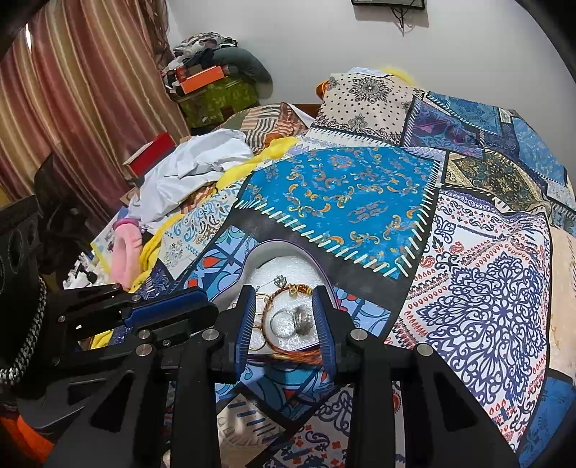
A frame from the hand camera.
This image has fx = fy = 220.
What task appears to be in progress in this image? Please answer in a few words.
Reaching toward a bowl of trinkets

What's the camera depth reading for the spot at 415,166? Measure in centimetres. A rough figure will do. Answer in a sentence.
The depth is 29 cm.

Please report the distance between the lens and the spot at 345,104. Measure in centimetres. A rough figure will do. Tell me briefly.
Roughly 45 cm.

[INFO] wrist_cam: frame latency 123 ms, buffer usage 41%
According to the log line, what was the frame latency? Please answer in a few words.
123 ms

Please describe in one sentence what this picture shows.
A black robotic gripper is positioned in front of a pale bowl containing small jewelry-like items, which rests on a patterned patchwork bedspread with a pile of clothes and fabrics behind it.

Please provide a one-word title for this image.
Patchwork

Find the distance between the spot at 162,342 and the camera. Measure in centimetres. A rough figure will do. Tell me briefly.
10 cm or so.

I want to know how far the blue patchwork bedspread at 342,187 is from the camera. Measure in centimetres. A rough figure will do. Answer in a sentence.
It's about 25 cm away.

